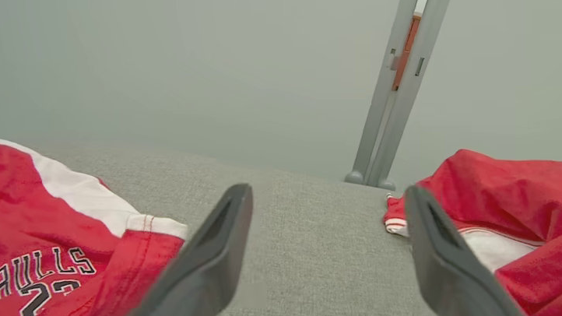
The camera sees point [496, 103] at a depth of 71.3 cm.
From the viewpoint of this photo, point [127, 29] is 70.8 cm away.
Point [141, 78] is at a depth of 74.1 cm.
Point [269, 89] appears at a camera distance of 73.7 cm.
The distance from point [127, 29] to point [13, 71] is 23.8 cm.
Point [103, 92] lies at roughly 75.6 cm from the camera.
